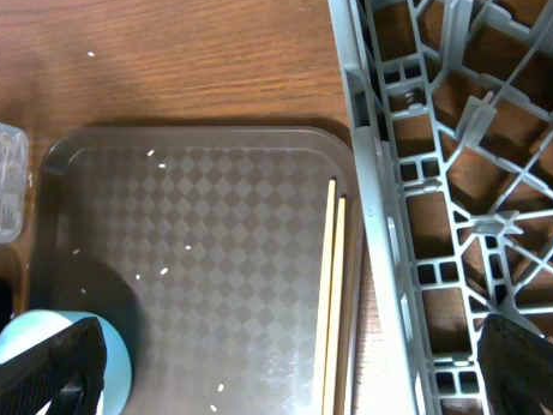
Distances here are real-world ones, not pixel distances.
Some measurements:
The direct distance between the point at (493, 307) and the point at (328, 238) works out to 11.3 centimeters.
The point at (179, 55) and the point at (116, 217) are 15.1 centimeters apart.
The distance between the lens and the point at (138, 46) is 35.5 centimeters.
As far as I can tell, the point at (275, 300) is 29.2 centimeters from the camera.
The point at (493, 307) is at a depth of 22.5 centimeters.
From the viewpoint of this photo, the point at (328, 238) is 27.8 centimeters away.
